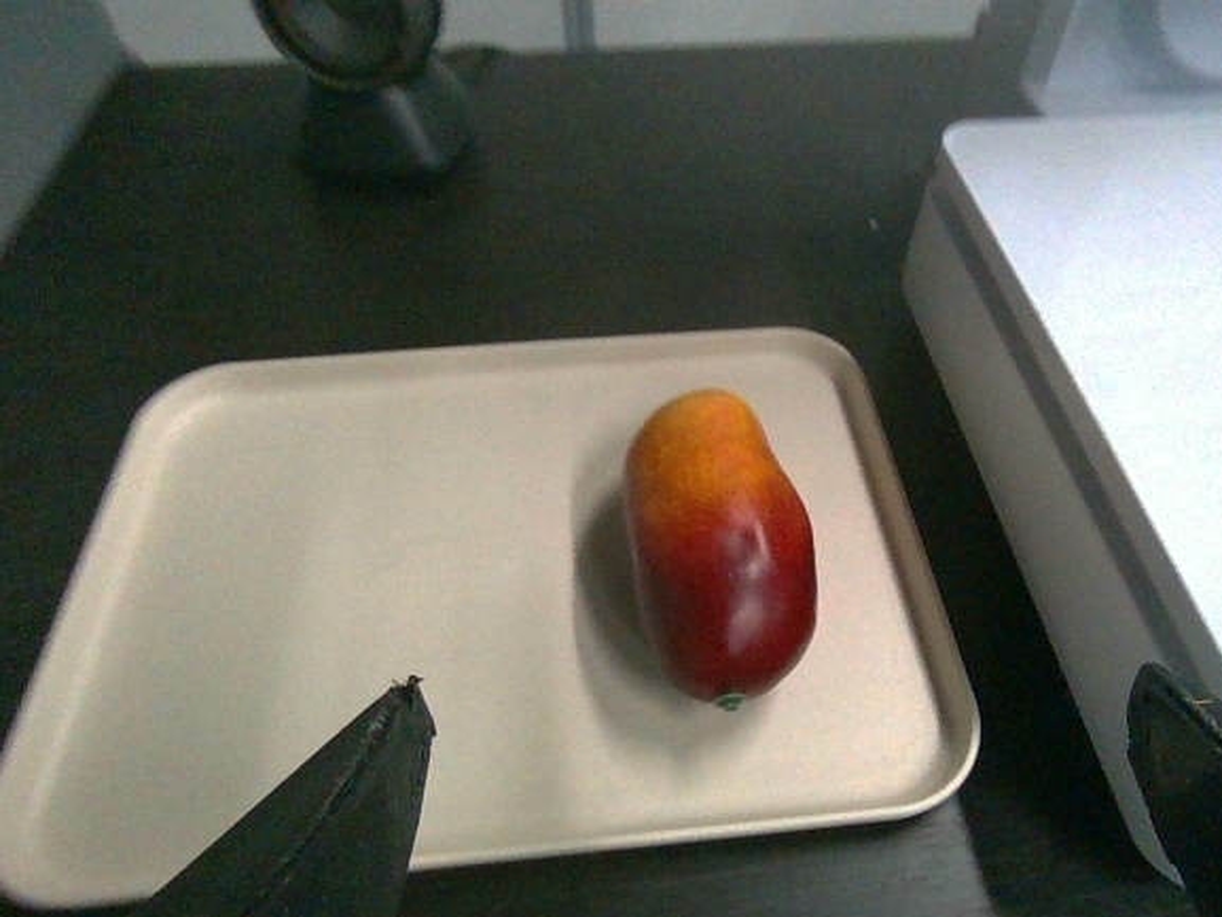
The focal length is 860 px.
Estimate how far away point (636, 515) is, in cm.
27.2
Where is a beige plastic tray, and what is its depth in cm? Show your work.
Pixel: (320, 551)
Edges: (45, 648), (921, 554)
Size in the image = √((921 − 45)² + (648 − 554)²) = 881 px
Real size ≈ 30.2 cm
Depth = focal length × real size ÷ size in the image = 860 × 30.2 ÷ 881 = 29.5 cm
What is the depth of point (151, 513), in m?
0.33
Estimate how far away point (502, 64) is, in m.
0.57
